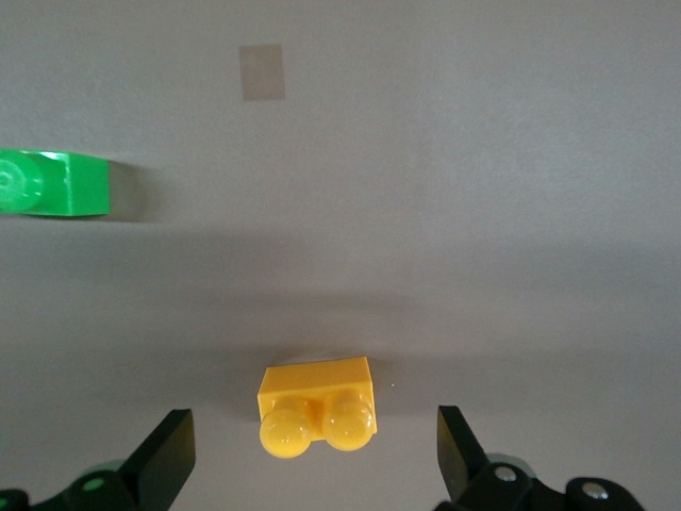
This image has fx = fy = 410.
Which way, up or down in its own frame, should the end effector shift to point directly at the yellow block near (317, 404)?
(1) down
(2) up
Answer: 1
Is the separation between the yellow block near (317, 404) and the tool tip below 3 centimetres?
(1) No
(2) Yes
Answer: 1
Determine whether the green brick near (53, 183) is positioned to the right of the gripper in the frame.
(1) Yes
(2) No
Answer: 2
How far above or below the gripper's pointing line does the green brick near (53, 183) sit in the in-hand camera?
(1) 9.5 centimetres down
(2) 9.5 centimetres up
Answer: 2
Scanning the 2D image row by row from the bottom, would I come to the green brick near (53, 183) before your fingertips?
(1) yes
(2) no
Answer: 2
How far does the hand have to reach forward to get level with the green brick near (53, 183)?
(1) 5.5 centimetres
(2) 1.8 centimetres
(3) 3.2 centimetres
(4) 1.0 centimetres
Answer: 3
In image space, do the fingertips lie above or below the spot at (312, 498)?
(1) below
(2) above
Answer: 2
